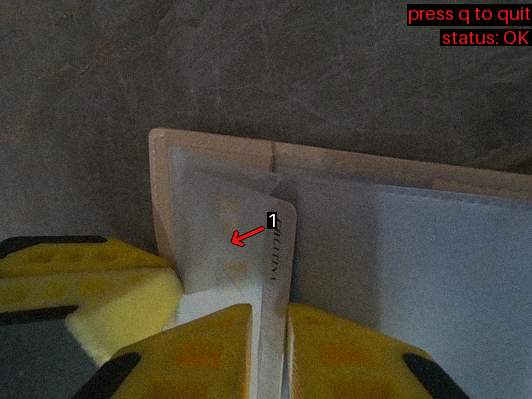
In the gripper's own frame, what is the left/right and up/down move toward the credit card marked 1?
Left 1.2cm / up 1.3cm.
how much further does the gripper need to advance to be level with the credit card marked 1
2.0cm.
